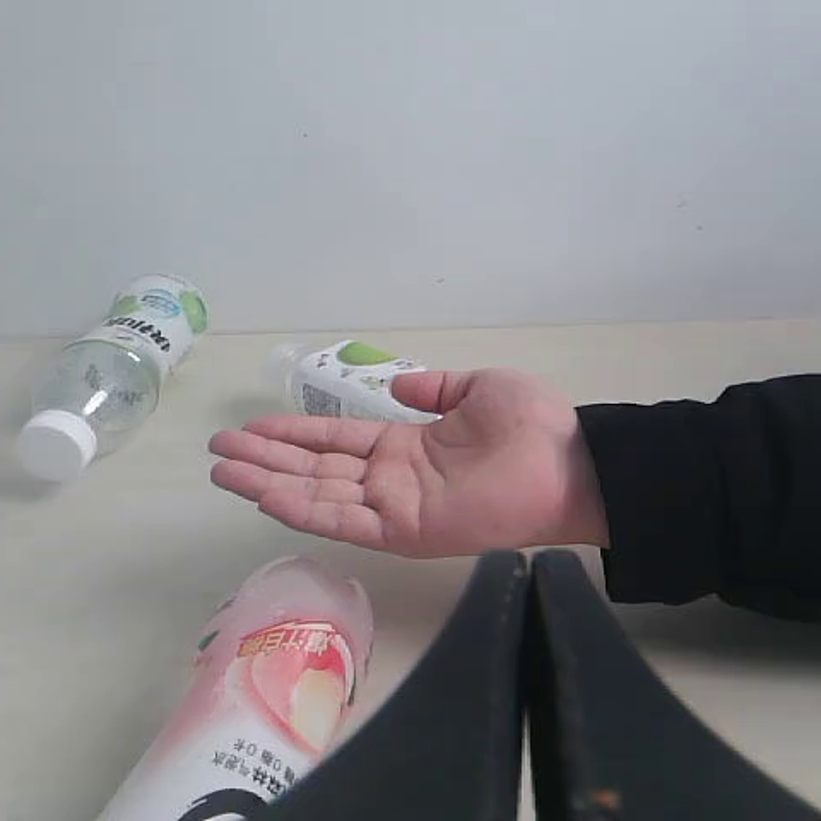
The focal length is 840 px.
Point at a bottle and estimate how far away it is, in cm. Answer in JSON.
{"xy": [100, 389], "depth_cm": 53.6}
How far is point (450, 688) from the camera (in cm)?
8.1
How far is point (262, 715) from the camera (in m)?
0.291
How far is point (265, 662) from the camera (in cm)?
30.9
